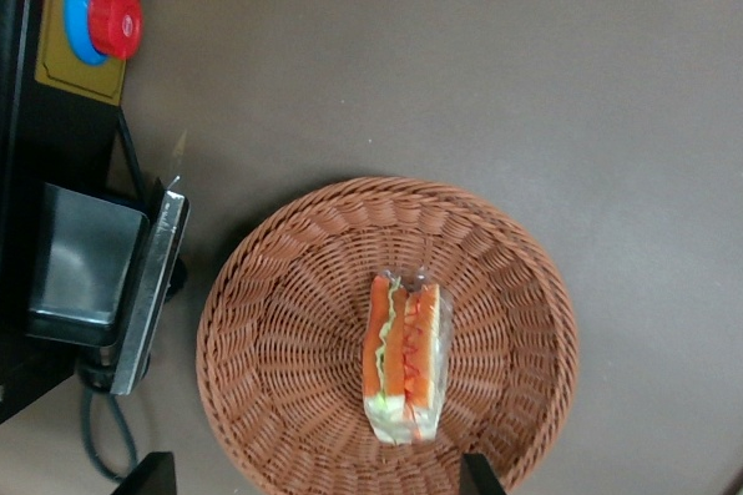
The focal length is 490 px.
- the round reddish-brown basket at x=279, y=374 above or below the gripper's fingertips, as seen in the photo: Above
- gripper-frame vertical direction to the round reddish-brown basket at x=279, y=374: Down
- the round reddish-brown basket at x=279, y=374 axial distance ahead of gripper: 0.250 m
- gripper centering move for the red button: Left by 0.133 m, up by 0.197 m
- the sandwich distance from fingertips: 0.157 m
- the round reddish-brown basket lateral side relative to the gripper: Left
